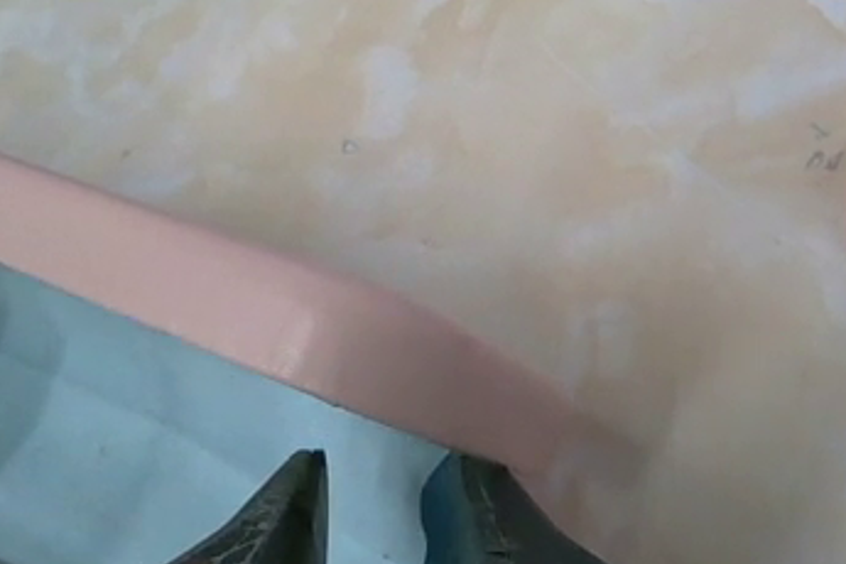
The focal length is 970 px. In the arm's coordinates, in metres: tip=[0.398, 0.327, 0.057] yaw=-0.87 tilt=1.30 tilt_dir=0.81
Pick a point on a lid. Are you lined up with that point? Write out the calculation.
Lid: pixel (337, 337)
Spot straight below the gripper: (392, 474)
Error right in the image ≈ 0.010 m (measured parallel to the ground, though from here the point appears left of the landing spot)
Error up in the image ≈ 0.004 m
Image right, in the arm's axes = (cos(yaw), sin(yaw)) = (cos(-0.87), sin(-0.87)) = (0.645, -0.764)
Image up, in the arm's axes = (-sin(yaw), cos(yaw)) = (0.764, 0.645)
Move = error right * image right + error up * image up = 0.010 * (0.645, -0.764) + 0.004 * (0.764, 0.645) = (0.010, -0.005) m
Goal = tip + move = (0.398, 0.327) + (0.010, -0.005) = (0.408, 0.322) m
Distance to move = sqrt(0.010^2 + (-0.005)^2) = 0.011 m
Lined up (within 0.02 m)? 0.011 < 0.02, so yes
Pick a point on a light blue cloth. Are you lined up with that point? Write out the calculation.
Light blue cloth: pixel (91, 445)
Spot straight below the gripper: (392, 474)
Error right in the image ≈ -0.087 m
Error up in the image ≈ 0.024 m
Image right, in the arm's axes = (cos(yaw), sin(yaw)) = (cos(-0.87), sin(-0.87)) = (0.645, -0.764)
Image up, in the arm's axes = (-sin(yaw), cos(yaw)) = (0.764, 0.645)
Move = error right * image right + error up * image up = -0.087 * (0.645, -0.764) + 0.024 * (0.764, 0.645) = (-0.038, 0.082) m
Goal = tip + move = (0.398, 0.327) + (-0.038, 0.082) = (0.360, 0.409) m
Distance to move = sqrt((-0.038)^2 + 0.082^2) = 0.090 m
Lined up (within 0.02 m)? 0.090 >= 0.02, so no
